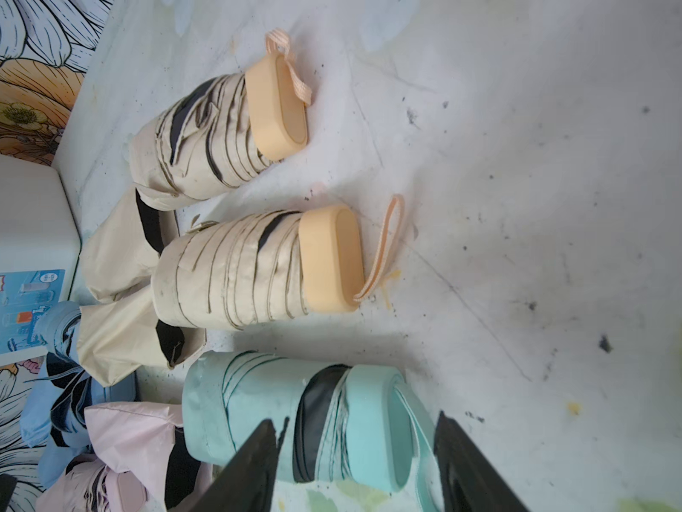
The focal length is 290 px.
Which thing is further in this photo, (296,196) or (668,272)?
(296,196)

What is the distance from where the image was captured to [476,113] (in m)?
0.131

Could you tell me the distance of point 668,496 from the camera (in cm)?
9.1

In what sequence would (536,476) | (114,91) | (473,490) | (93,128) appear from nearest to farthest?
(473,490) → (536,476) → (114,91) → (93,128)

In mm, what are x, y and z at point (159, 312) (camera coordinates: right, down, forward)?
(-132, 39, 217)

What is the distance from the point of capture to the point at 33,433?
489 mm

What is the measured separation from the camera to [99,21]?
43.3 cm

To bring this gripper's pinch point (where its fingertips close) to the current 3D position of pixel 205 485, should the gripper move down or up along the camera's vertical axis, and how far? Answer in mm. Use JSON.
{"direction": "down", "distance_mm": 124}

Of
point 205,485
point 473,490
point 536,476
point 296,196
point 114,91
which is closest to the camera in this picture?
point 473,490

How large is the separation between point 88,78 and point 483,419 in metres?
0.626

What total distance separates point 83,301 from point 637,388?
65.1cm

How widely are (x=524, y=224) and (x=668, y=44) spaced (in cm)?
6.9

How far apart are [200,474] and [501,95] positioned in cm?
32.1

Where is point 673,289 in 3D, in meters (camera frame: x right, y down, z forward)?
(0.115, 0.011, 0.092)

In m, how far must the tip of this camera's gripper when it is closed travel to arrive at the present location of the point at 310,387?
0.057

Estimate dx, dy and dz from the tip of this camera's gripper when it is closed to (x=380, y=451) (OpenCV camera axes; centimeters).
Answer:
(1.2, 2.7, 3.2)

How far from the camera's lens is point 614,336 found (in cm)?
10.1

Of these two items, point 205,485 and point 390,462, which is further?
point 205,485

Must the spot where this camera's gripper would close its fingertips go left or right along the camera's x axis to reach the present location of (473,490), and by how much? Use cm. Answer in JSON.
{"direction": "right", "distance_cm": 2.3}

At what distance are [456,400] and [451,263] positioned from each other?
0.208 ft

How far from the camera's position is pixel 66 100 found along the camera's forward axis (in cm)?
50.9

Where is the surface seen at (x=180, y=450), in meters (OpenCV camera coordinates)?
(-0.128, 0.145, 0.231)

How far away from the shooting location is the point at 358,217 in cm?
16.8

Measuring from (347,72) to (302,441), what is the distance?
0.192 metres

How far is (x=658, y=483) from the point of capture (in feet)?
0.304

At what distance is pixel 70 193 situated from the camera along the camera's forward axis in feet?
1.691

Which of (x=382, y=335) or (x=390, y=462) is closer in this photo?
(x=390, y=462)
